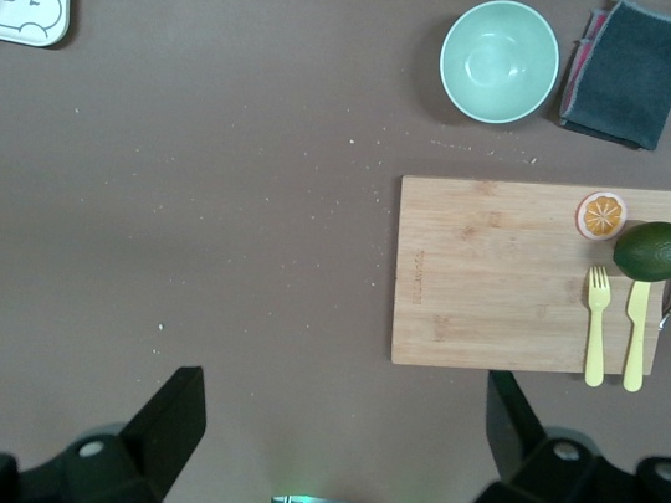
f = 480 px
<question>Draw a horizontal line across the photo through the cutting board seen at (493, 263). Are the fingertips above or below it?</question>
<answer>Below.</answer>
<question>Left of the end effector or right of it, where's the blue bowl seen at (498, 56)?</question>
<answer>Right.</answer>
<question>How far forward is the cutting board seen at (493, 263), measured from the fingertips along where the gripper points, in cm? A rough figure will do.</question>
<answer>Around 40 centimetres.</answer>
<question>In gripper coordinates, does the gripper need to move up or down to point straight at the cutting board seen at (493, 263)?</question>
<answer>Down.</answer>
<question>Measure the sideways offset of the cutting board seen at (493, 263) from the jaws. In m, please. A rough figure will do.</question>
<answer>Right by 0.15 metres.</answer>
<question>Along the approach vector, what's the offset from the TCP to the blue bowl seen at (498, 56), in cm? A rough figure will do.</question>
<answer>Around 38 centimetres.</answer>
